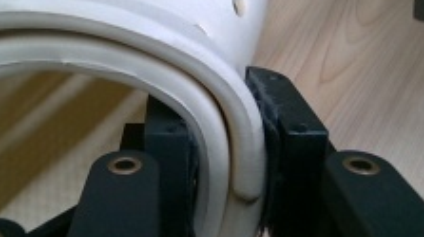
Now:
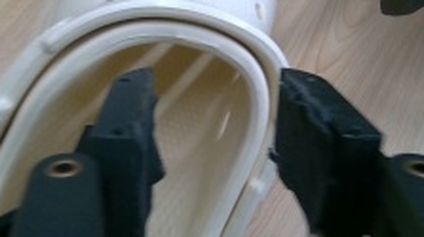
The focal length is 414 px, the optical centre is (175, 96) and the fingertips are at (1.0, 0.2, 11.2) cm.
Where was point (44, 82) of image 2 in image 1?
out of view
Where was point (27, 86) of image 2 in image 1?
out of view
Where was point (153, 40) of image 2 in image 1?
[27, 69]
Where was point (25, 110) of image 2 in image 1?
out of view
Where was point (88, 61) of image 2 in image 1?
out of view
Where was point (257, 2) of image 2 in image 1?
out of view
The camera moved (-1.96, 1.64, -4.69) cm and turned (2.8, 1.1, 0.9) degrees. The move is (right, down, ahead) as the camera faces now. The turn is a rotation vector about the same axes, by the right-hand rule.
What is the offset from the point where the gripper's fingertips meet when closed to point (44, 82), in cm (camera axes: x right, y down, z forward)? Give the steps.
Same point in image 1: out of view, so can't triangulate
Depth by eye ≈ 11.9 cm
Right of the camera = (x - centre x) · depth / focal length = (44 - 175) · 11.9 / 414 = -3.8 cm
Down from the camera = (y - centre y) · depth / focal length = (82 - 96) · 11.9 / 414 = -0.4 cm
Offset = (right, down, depth) - fingertips = (-3.8, -0.4, 11.9) - (1.0, 0.2, 11.2) = (-4.8, -0.6, 0.7) cm
Would the fingertips close on that exact spot? maybe
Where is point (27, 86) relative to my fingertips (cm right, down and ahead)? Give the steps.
Same point in image 1: out of view, so can't triangulate
Depth by eye ≈ 11.9 cm
Right of the camera = (x - centre x) · depth / focal length = (27 - 175) · 11.9 / 414 = -4.3 cm
Down from the camera = (y - centre y) · depth / focal length = (86 - 96) · 11.9 / 414 = -0.3 cm
Offset = (right, down, depth) - fingertips = (-4.3, -0.3, 11.9) - (1.0, 0.2, 11.2) = (-5.3, -0.5, 0.7) cm
Would the fingertips close on that exact spot? no
